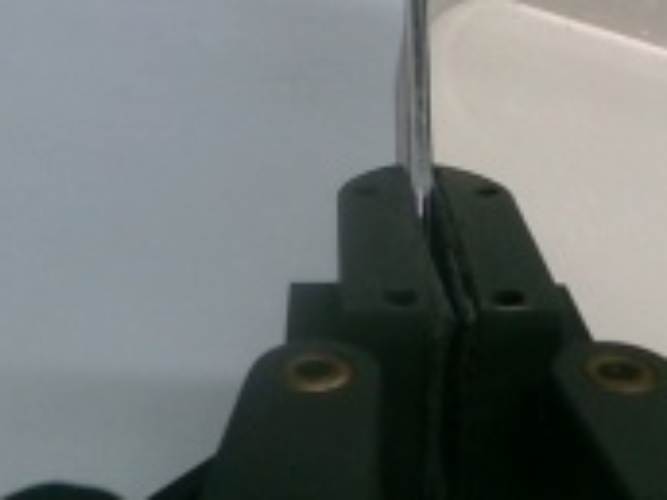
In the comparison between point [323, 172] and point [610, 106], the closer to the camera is point [610, 106].
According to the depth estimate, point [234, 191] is two hundred seventy-six millimetres from the camera.
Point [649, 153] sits two hundred seven millimetres from the camera.
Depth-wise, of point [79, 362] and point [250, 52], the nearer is point [79, 362].
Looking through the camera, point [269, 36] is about three hundred three millimetres away.
